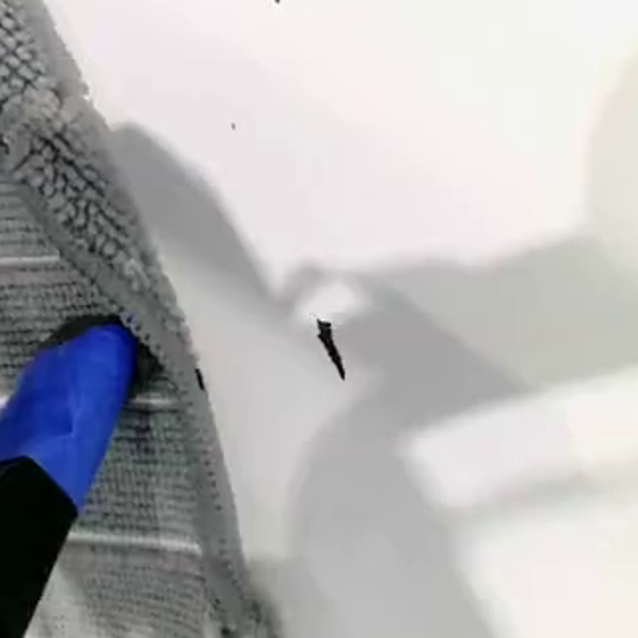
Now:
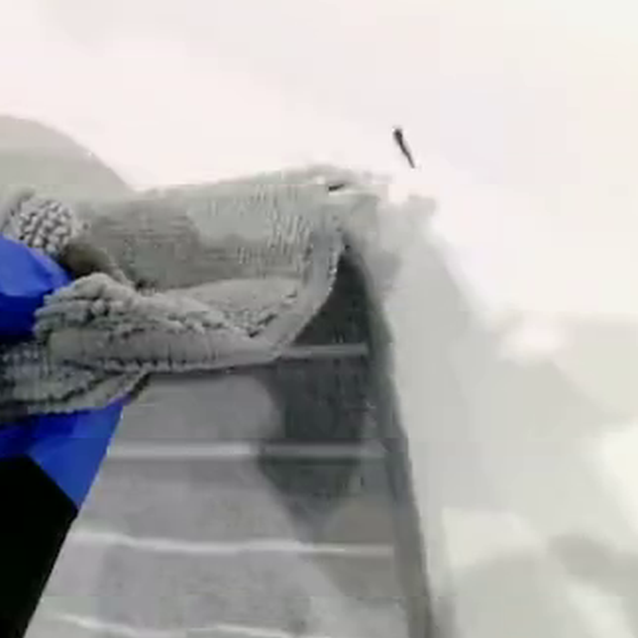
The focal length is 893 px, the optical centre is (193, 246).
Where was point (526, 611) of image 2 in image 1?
out of view
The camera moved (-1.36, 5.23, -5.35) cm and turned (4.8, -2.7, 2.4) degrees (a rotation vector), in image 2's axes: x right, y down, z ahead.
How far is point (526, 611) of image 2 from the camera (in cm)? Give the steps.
Same point in image 1: out of view, so can't triangulate
Depth by eye ≈ 17.4 cm
